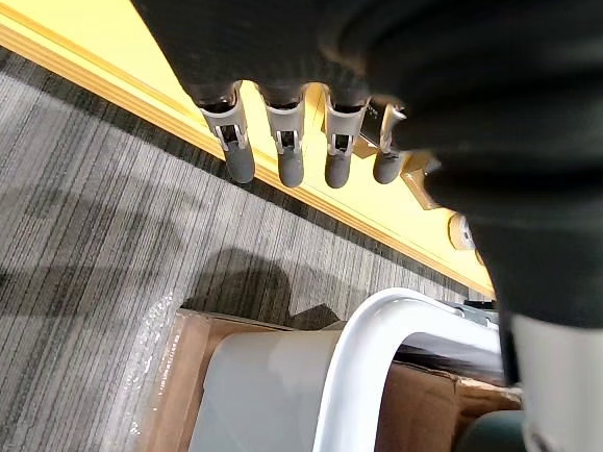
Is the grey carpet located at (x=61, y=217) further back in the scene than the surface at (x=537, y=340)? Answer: Yes.
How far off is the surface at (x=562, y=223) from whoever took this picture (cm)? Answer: 4.6
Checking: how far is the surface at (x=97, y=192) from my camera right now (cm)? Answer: 50.4
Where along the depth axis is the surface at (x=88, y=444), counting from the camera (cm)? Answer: 45.9
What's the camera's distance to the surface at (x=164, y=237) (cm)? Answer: 55.3
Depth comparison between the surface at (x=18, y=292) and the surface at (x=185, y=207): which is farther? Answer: surface at (x=185, y=207)
